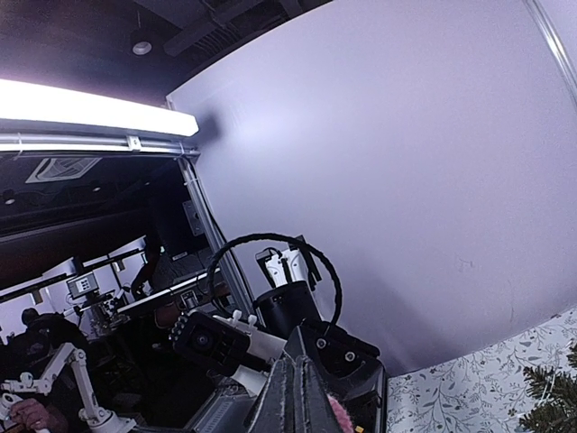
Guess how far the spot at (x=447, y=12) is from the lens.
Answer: 56.9cm
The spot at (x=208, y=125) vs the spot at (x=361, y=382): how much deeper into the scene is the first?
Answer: 63.4cm
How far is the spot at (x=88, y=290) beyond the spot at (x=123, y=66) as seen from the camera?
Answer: 57.6cm
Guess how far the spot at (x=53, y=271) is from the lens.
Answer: 286.3cm
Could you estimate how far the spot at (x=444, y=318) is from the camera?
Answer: 68.0cm
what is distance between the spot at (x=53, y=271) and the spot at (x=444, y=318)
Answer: 388.7cm
